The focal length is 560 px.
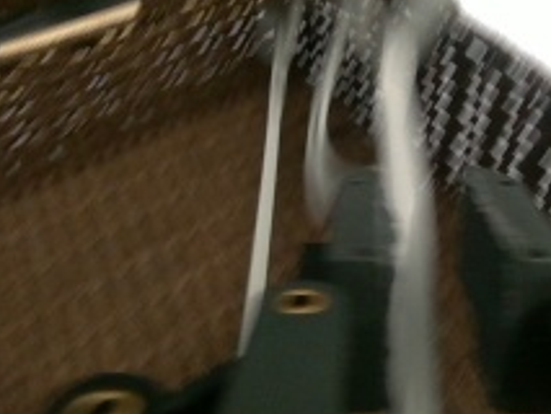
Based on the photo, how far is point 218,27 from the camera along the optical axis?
1.236 feet

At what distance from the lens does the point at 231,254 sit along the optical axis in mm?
314

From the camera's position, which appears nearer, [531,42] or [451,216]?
[451,216]

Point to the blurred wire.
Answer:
(404,257)

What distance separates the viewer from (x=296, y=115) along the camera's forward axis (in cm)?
37.8

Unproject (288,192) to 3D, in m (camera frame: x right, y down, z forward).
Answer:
(0.009, -0.009, 0.338)

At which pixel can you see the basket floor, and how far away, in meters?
[89, 257], 0.319 meters

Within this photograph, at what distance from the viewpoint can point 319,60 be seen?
1.216ft

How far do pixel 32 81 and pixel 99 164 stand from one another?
0.06 metres

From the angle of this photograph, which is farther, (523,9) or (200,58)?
(523,9)

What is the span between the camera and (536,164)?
24.6cm

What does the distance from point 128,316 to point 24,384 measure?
5.0 centimetres

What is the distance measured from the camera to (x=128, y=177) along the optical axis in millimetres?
352

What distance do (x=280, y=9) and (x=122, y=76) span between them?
0.369 ft

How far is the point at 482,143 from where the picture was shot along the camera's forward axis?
27.3 centimetres

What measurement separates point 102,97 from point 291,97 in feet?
0.39

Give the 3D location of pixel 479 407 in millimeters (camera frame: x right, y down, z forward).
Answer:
(92, 91, 245)

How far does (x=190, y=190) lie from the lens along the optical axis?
0.34 metres

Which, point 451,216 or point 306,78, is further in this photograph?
point 306,78
